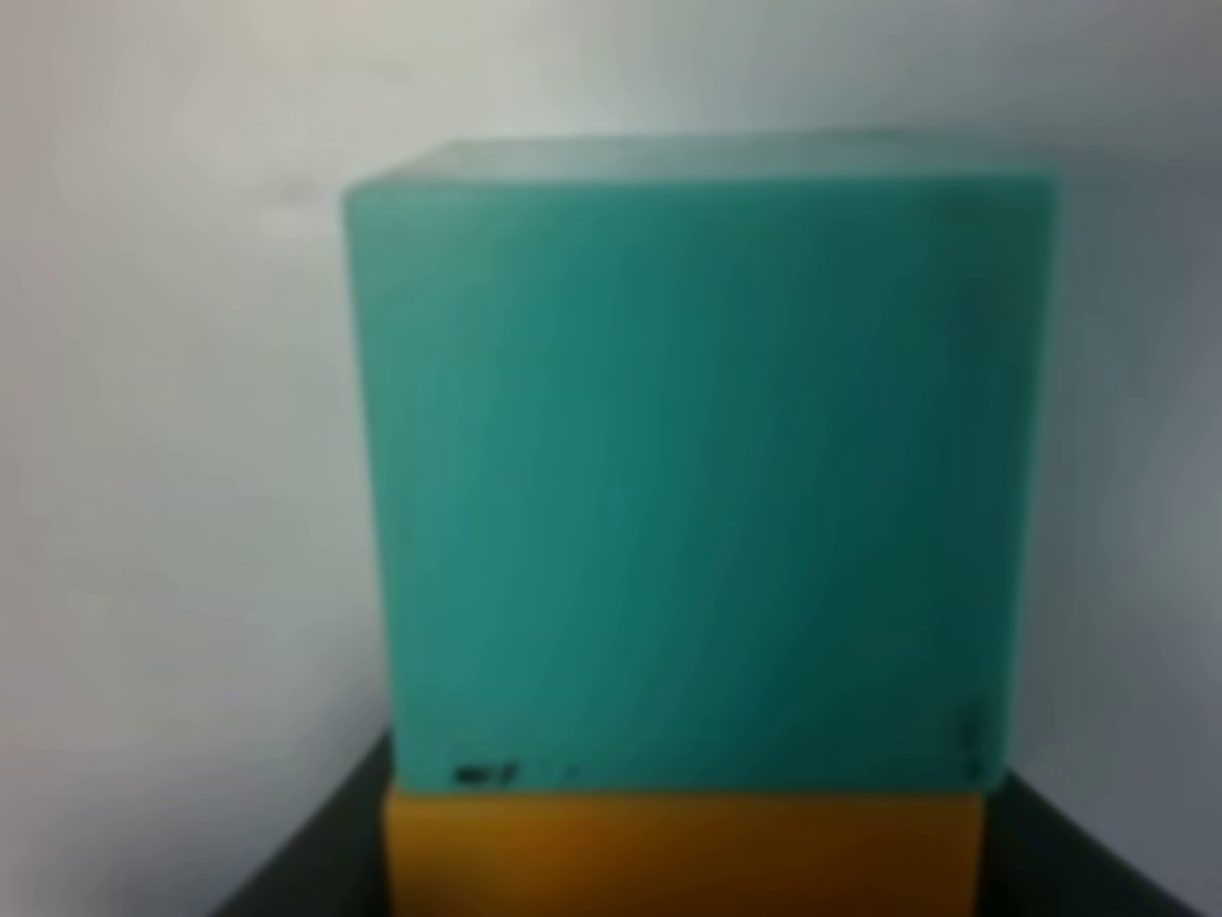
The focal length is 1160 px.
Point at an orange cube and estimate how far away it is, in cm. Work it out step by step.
Position in the image: (686, 841)
Opposite edges: (386, 853), (980, 853)
Span in pixels = 980 - 386 = 594 px
Physical span ≈ 4.9 cm
Depth = focal length * physical span / span in pixels = 1160 * 4.9 / 594 = 9.6 cm
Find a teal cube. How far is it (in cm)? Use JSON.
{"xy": [697, 469], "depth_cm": 8.1}
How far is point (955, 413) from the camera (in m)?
0.081
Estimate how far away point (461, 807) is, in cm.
9.3
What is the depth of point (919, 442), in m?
0.081
